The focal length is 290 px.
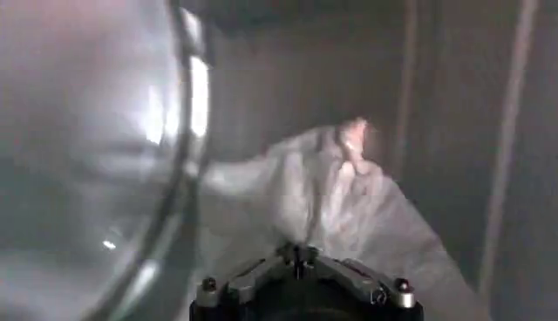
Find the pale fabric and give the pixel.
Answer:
(341, 201)

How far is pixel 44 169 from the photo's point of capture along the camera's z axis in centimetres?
25.8

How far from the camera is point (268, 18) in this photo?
0.28 meters

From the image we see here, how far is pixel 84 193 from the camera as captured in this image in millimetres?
276

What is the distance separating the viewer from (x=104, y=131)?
10.91 inches

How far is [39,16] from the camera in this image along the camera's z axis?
24.0cm

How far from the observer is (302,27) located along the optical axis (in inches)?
10.85

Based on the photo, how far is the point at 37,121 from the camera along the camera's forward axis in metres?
0.25
